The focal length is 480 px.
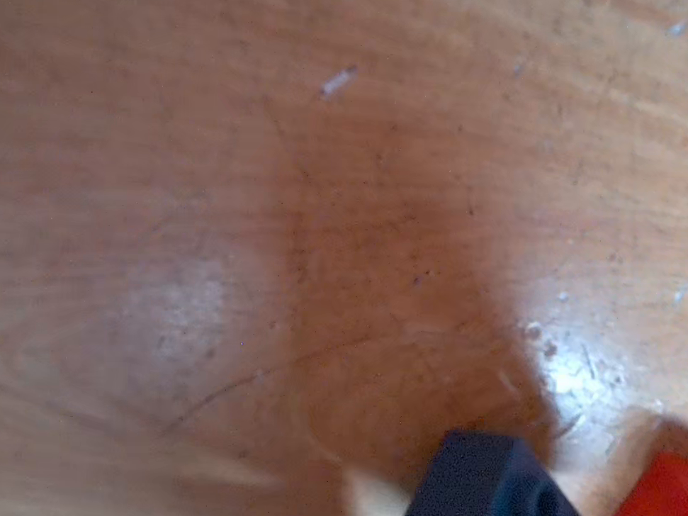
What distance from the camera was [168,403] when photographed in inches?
3.66

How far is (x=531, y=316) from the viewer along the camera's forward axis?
8.4 cm

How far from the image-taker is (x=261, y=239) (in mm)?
83

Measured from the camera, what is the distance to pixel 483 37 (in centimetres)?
7.1

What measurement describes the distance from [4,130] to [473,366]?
0.078 m

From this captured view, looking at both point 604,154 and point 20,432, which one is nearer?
point 604,154

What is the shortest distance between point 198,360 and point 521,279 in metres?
0.058

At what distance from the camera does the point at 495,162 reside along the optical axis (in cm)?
7.6

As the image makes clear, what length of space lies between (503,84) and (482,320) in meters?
0.039

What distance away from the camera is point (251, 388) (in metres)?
0.092

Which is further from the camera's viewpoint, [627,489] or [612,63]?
[627,489]

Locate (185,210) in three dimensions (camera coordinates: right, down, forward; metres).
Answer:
(-0.022, -0.006, 0.082)

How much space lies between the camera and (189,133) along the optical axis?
0.258ft

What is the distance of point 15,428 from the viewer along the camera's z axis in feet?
0.313

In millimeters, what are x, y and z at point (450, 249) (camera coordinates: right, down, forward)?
(19, -1, 81)

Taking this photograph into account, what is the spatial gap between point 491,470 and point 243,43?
75 millimetres

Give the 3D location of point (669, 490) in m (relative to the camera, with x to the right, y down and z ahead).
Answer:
(0.070, 0.048, 0.087)

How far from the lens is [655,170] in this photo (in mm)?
75

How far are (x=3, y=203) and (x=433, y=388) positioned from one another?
0.232ft

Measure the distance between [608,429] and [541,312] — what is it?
3.3 centimetres
